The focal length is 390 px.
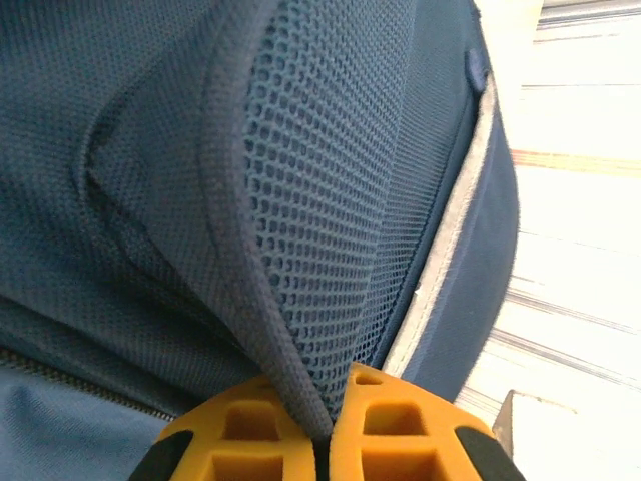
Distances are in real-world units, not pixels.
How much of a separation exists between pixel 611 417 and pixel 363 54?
70.3 cm

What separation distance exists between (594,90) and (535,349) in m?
0.407

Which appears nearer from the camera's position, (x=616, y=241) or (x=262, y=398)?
(x=262, y=398)

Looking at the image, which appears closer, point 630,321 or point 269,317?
point 269,317

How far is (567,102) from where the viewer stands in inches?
23.77

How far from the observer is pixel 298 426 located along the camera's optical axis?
6.4cm

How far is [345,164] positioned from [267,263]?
0.020 m

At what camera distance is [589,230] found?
1.897ft

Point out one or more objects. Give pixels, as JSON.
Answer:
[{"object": "navy mesh panel", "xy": [330, 189]}]

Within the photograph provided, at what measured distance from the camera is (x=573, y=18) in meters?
0.603

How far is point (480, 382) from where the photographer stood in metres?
0.669

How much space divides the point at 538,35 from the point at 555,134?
6.71 inches

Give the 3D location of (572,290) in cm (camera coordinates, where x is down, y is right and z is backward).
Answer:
(7.9, 39.0, -58.9)

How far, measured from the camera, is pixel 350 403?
0.071 m

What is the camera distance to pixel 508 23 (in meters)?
0.487

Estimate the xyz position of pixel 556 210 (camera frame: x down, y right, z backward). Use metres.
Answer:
(-0.042, 0.376, -0.607)

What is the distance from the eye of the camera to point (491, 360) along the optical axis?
658 mm

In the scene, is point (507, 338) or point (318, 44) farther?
point (507, 338)
